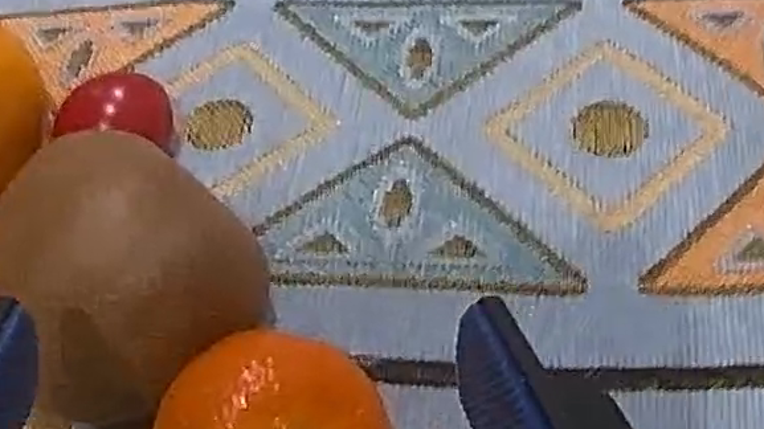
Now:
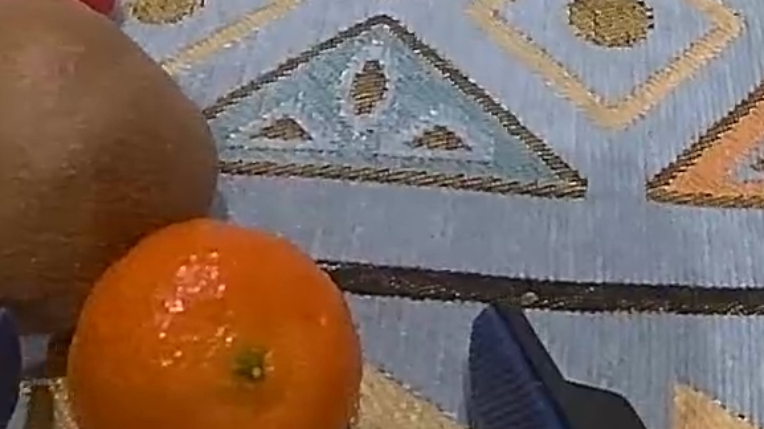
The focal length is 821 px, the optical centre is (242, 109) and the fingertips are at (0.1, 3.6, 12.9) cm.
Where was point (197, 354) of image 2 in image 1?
out of view
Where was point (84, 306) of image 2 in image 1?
[161, 403]
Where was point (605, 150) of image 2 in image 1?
[603, 250]
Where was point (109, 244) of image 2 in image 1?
[182, 352]
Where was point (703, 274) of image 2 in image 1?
[689, 356]
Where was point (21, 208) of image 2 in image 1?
[109, 324]
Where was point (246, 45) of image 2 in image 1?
[289, 168]
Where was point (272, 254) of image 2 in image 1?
[317, 353]
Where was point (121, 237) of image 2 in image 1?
[192, 346]
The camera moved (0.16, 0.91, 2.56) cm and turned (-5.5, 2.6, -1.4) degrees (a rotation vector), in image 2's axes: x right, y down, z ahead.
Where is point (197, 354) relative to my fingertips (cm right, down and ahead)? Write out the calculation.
In image 1: out of view, so can't triangulate
Estimated depth ≈ 10.1 cm
Right of the camera = (x - centre x) · depth / focal length = (197 - 242) · 10.1 / 821 = -0.6 cm
Down from the camera = (y - centre y) · depth / focal length = (354 - 109) · 10.1 / 821 = 3.0 cm
From the fingertips = (right, down, depth) - fingertips = (-0.6, 3.0, 10.1) - (0.1, 3.6, 12.9) = (-0.7, -0.6, -2.8) cm
Would the fingertips close on that exact spot? maybe
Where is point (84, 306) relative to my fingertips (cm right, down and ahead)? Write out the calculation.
In image 1: (161, 403)
Lens distortion: small
Corrected for the turn = (161, 403) rotated by (5.5, -2.6, 1.4) degrees = (120, 316)
Parallax in x = 120 - 84 = 36 px
Pixels from centre = 120 - 242 = -122 px
Depth = (focal length · move right - pixels from centre · move ahead) / parallax = (821 · 0.16 - (-122) · 2.56) / 36 = (131.36 - (-312.32)) / 36 = 443.68 / 36 = 12.3 cm
Right of the camera ≈ -2.5 cm
Down from the camera ≈ 3.1 cm
From the fingertips = (right, down, depth) - fingertips = (-2.5, 3.1, 12.3) - (0.1, 3.6, 12.9) = (-2.6, -0.5, -0.6) cm
Would the fingertips close on that exact spot? maybe
